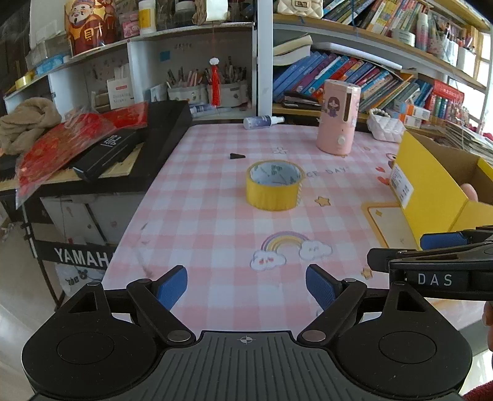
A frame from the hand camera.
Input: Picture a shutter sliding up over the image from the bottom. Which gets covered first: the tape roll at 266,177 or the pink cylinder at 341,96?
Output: the tape roll
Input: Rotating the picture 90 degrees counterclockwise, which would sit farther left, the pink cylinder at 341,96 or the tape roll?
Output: the pink cylinder
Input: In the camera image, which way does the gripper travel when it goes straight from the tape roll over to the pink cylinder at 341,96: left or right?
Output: right
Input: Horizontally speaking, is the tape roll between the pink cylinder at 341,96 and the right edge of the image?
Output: no
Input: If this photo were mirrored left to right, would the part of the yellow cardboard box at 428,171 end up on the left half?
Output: yes
